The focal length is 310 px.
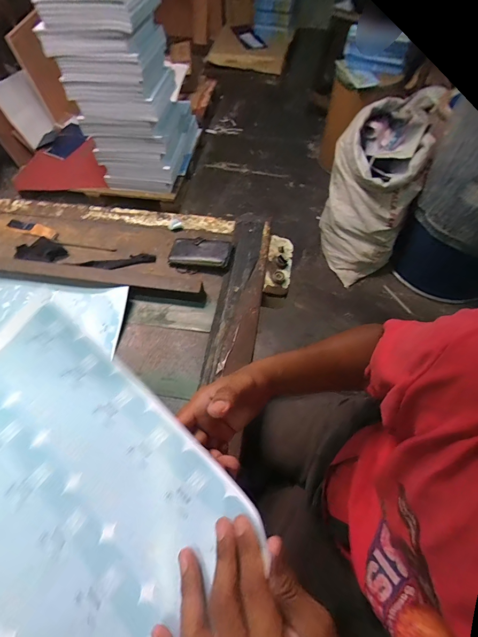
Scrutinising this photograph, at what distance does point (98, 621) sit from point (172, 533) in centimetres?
7.6

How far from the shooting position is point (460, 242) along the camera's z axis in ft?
4.151

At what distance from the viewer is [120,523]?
265 millimetres

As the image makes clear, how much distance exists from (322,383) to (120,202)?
2.015 meters

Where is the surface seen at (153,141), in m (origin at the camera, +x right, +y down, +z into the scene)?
(-0.465, -0.964, 1.686)

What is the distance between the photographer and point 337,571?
51.3 cm

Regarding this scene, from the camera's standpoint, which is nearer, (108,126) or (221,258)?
(221,258)

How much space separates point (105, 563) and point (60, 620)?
0.044m

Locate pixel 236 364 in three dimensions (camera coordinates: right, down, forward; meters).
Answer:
(-0.005, 0.091, 0.616)

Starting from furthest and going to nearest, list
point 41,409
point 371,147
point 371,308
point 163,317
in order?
point 371,308 > point 371,147 > point 163,317 > point 41,409

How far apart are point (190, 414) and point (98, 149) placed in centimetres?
190.5

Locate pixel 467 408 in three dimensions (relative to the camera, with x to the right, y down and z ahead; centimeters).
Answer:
(17.3, 6.8, 23.4)

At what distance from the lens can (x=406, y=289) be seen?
5.281 ft

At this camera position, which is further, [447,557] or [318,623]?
[447,557]

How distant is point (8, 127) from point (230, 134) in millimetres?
1535

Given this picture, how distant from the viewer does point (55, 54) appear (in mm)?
1407

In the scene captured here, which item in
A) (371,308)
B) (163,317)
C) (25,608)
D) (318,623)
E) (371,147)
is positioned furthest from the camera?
(371,308)

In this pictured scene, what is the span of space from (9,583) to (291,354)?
1.147 ft

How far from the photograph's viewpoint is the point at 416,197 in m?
1.363

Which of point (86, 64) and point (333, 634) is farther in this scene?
point (86, 64)

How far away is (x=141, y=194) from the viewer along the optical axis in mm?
1910

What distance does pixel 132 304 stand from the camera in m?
0.730

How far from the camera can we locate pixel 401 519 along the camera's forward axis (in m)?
0.321
